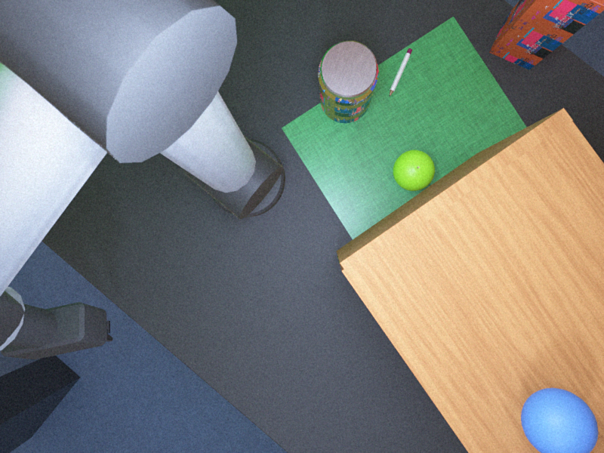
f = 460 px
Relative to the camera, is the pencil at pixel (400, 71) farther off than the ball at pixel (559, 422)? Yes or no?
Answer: Yes
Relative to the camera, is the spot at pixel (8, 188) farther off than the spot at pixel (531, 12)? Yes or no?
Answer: No
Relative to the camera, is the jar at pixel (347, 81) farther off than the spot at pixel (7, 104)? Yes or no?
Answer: Yes
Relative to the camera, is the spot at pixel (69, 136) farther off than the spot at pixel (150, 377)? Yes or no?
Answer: No
